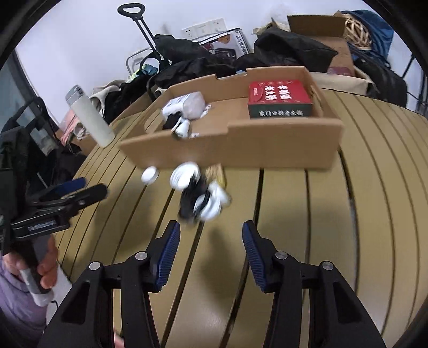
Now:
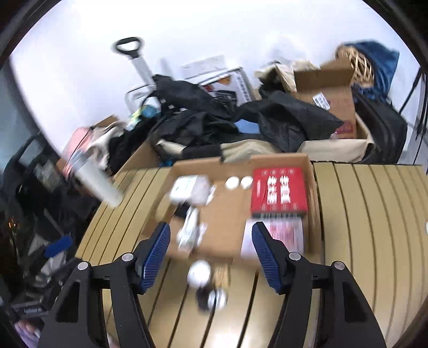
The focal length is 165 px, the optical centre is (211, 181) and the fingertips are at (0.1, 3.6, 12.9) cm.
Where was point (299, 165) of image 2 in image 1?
[297, 77]
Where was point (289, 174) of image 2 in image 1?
[287, 84]
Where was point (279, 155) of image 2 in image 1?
[276, 67]
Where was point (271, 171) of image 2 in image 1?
[268, 83]
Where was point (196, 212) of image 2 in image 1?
[188, 123]
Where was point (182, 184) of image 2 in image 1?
[175, 100]
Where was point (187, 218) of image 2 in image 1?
[177, 123]
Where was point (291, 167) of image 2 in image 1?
[289, 80]
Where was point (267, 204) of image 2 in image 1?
[266, 100]
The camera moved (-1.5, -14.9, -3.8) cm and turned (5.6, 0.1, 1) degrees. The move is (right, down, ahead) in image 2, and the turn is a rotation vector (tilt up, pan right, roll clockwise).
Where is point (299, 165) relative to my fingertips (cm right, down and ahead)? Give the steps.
In image 1: (297, 77)
Lens distortion: too large to triangulate
Estimated depth ≈ 30.1 cm
Right of the camera ≈ 18.0 cm
Down from the camera ≈ -3.4 cm
Offset = (right, down, depth) − fingertips = (18.0, -3.4, 30.1) − (0.1, 3.6, 12.9) = (17.9, -7.0, 17.2) cm
Between the fingers? no
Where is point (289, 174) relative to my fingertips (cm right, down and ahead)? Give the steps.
In image 1: (287, 84)
Lens distortion: too large to triangulate
Estimated depth ≈ 30.5 cm
Right of the camera ≈ 15.7 cm
Down from the camera ≈ -1.4 cm
Offset = (right, down, depth) − fingertips = (15.7, -1.4, 30.5) − (0.1, 3.6, 12.9) = (15.6, -5.0, 17.6) cm
Between the fingers? no
